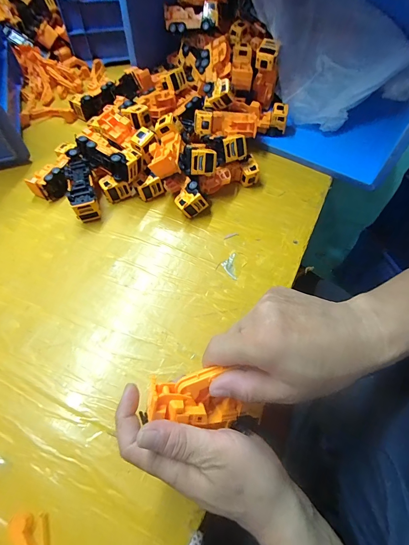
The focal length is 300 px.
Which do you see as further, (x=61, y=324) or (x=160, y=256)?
(x=160, y=256)

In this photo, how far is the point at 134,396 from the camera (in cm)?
24.4

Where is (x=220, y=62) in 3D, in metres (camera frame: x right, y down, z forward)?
(0.027, -0.353, 0.506)

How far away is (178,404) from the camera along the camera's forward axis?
233mm

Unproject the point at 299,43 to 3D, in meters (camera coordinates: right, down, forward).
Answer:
(0.168, -0.402, 0.530)

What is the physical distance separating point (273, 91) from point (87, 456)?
0.646 meters

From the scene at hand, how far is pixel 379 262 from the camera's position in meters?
0.931

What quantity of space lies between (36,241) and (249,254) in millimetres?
315

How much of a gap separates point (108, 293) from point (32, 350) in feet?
0.367

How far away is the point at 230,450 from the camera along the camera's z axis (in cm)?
21.6

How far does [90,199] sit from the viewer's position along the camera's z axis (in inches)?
17.44

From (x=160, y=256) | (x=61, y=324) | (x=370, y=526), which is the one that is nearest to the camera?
(x=370, y=526)

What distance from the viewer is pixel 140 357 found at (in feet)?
1.196

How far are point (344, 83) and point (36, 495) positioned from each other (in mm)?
728

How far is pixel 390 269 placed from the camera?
907 mm

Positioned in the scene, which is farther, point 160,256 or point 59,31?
point 59,31

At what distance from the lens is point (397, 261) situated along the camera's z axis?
35.01 inches

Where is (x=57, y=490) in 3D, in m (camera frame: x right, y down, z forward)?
(-0.144, 0.214, 0.296)

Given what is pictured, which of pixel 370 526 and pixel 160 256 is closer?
pixel 370 526

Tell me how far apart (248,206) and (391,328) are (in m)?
0.306

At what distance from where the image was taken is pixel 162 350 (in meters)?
0.370

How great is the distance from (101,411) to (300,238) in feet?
1.152

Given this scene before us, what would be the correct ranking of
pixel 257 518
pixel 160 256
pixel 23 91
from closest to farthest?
1. pixel 257 518
2. pixel 160 256
3. pixel 23 91
